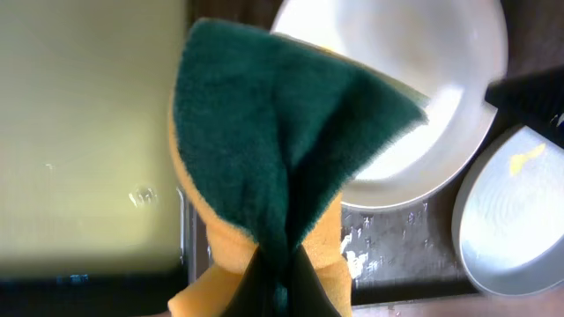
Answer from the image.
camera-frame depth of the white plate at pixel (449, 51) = 23.1 cm
